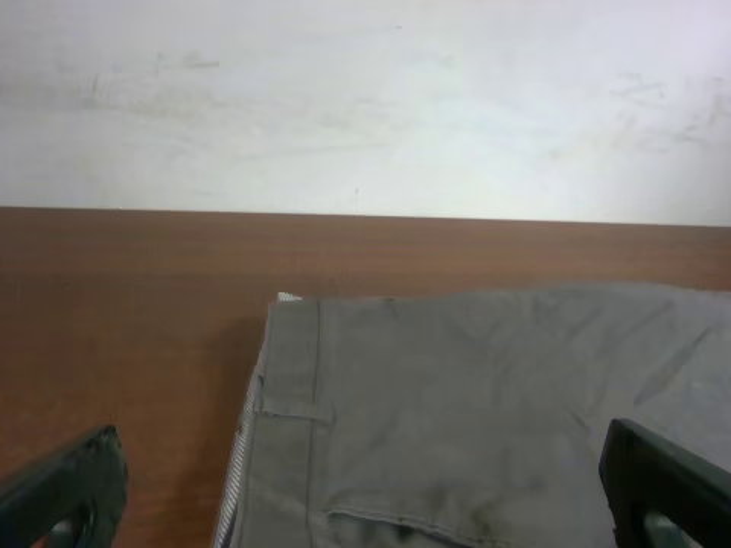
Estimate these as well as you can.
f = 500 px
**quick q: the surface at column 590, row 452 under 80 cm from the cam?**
Yes

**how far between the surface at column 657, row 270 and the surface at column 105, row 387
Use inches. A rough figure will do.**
About 24 in

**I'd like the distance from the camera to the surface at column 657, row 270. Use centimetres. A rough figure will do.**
About 61 cm

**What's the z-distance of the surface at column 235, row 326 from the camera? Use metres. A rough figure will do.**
About 0.42 m

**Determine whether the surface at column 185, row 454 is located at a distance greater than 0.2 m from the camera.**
Yes

